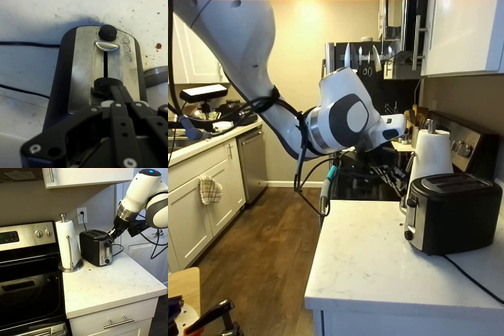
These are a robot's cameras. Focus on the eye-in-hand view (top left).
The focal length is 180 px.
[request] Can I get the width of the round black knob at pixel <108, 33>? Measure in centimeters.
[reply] 2.6 cm
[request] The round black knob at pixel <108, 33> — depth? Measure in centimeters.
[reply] 25.7 cm
